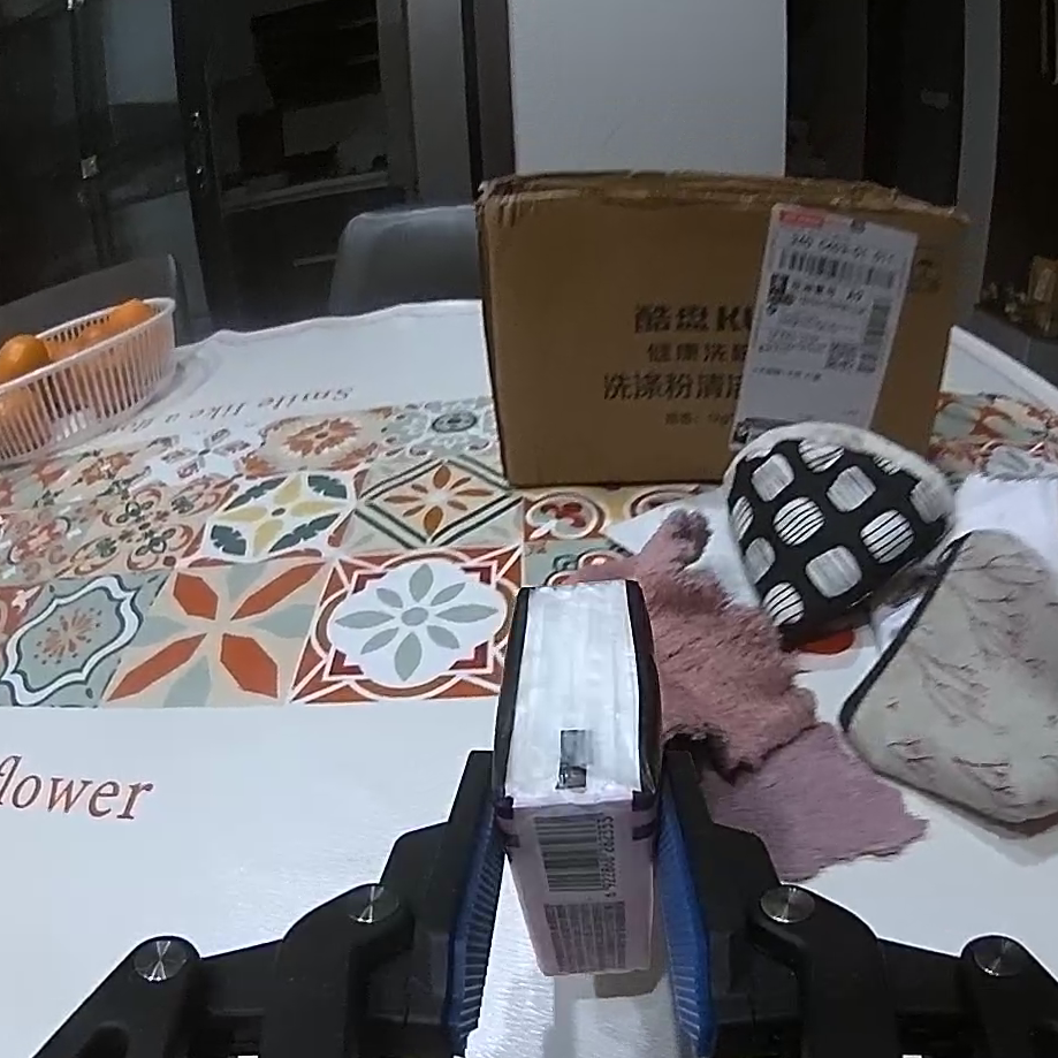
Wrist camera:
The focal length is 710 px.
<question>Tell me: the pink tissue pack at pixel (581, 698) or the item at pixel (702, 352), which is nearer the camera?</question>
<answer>the pink tissue pack</answer>
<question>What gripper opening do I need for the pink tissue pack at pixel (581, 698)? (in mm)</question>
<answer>23 mm</answer>
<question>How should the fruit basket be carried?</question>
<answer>Keep it level and hold it from both sides so the fruit doesn't roll out.</answer>
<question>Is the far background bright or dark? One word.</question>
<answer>Dark</answer>
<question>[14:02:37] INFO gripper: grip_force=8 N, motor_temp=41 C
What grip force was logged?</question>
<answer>The logged grip force was 8 N.</answer>
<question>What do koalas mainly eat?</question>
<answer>Eucalyptus leaves</answer>
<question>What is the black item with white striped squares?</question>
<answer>A padded cloth pot holder or mitt</answer>
